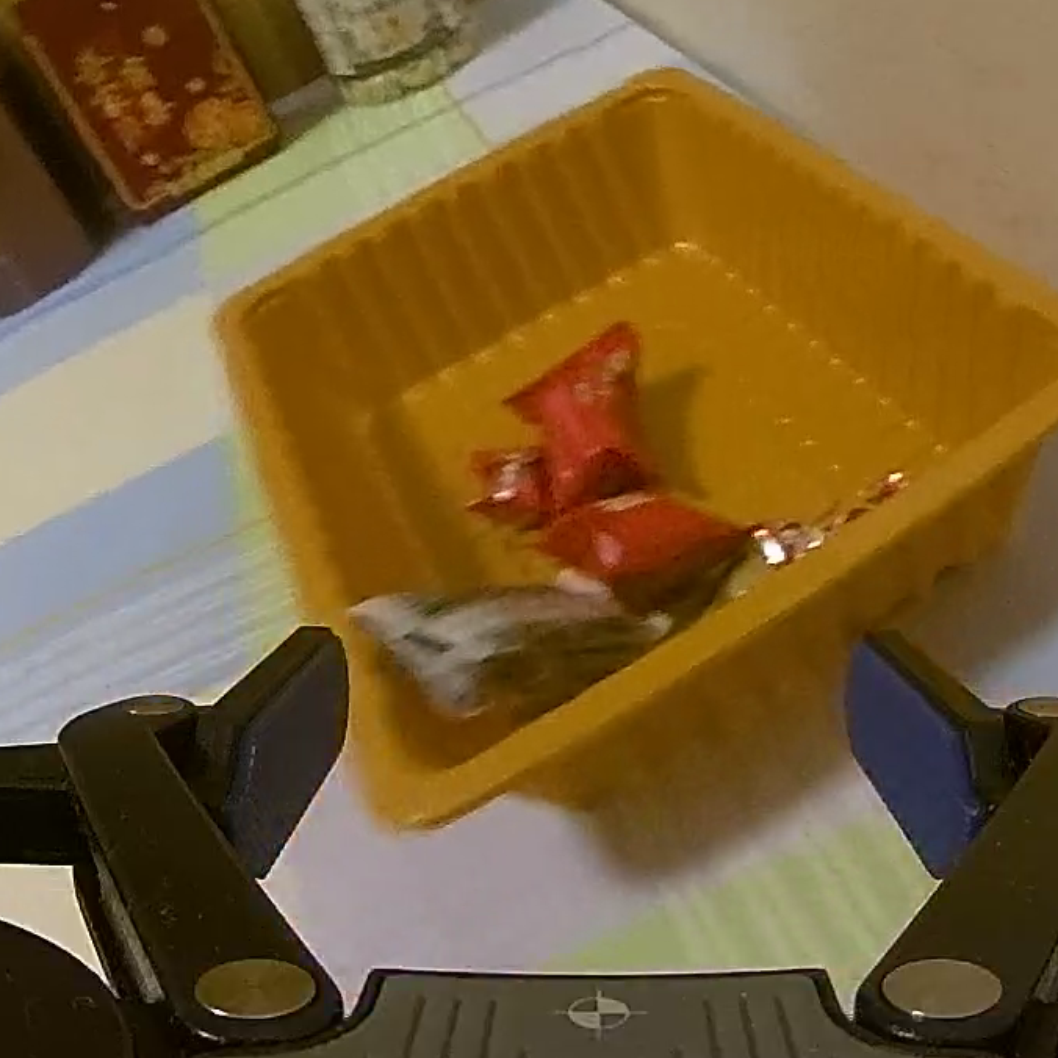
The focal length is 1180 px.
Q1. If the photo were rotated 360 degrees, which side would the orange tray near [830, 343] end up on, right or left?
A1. right

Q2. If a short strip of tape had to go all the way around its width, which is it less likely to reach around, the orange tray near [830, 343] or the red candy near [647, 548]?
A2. the orange tray

